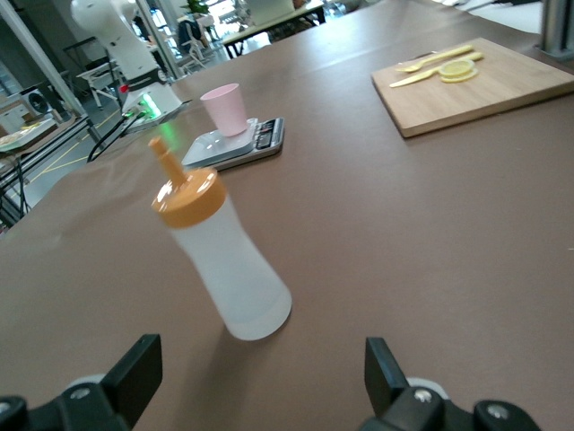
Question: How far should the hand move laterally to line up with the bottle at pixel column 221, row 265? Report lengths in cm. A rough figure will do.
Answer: left 4 centimeters

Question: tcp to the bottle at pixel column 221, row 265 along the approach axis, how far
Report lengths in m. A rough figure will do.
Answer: 0.11 meters

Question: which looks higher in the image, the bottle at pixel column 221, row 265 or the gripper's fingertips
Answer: the bottle at pixel column 221, row 265

